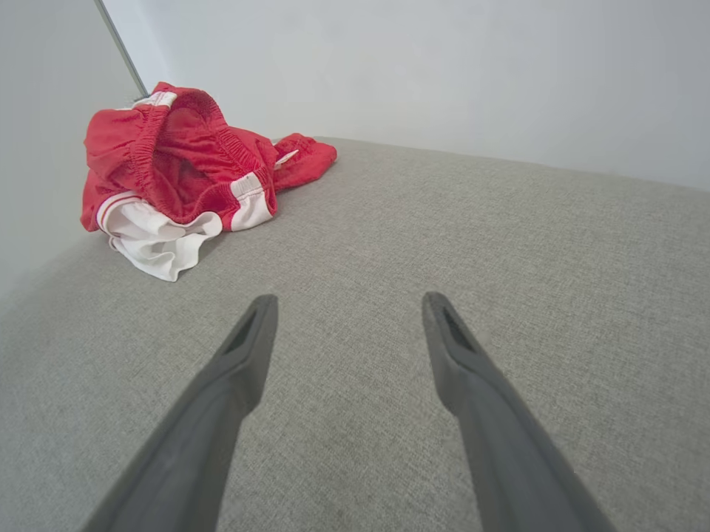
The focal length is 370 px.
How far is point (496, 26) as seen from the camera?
1.438ft

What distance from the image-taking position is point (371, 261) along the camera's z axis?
24.6 centimetres

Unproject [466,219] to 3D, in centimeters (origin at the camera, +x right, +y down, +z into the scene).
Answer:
(8.1, -3.3, 26.1)

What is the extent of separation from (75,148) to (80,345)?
834 millimetres

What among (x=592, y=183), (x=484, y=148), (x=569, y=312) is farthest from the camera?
(x=484, y=148)

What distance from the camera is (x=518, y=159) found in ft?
1.64

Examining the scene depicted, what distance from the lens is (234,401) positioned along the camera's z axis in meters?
0.08

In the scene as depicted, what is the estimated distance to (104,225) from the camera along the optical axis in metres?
0.31

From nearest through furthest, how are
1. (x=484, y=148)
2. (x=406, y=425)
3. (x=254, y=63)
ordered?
(x=406, y=425)
(x=484, y=148)
(x=254, y=63)

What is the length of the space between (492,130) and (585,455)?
0.47 m

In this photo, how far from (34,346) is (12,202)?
721 millimetres

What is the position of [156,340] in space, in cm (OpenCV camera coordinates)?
(-13.4, 5.1, 24.2)

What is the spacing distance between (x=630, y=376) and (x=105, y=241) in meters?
0.47

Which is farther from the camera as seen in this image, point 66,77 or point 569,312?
point 66,77

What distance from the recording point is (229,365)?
0.08 metres

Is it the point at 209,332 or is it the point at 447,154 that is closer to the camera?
the point at 209,332

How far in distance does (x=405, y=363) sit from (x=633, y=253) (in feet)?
0.48

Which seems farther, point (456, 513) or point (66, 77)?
point (66, 77)

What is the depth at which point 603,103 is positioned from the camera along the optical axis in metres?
0.40

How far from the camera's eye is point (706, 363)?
142 mm

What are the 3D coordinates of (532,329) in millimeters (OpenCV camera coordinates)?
(88, 31, 174)

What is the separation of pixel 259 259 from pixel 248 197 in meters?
0.07

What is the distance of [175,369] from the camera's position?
0.714ft
